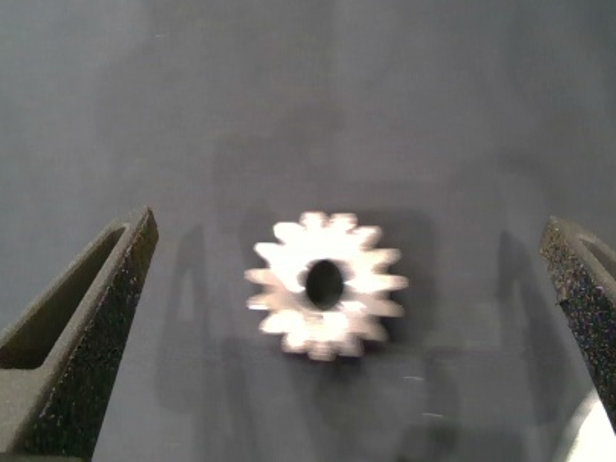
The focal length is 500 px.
Query: I'm wondering how far the surface at x=80, y=192 is from the surface at x=93, y=295. Round it. Reply in plain English.
Result: About 9 cm, straight-line.
Query: Which is nearest the camera out of the surface at x=23, y=105 and the surface at x=93, y=295? Reply in plain English.
Result: The surface at x=93, y=295 sits closer.
Query: What depth does the camera see the surface at x=5, y=256 at? Round it. Reply in plain English.
Result: Somewhere near 17 cm.
Query: How far from the camera would you say the surface at x=499, y=198 is? Round it. Reply in plain English.
Result: I'd estimate 16 cm.
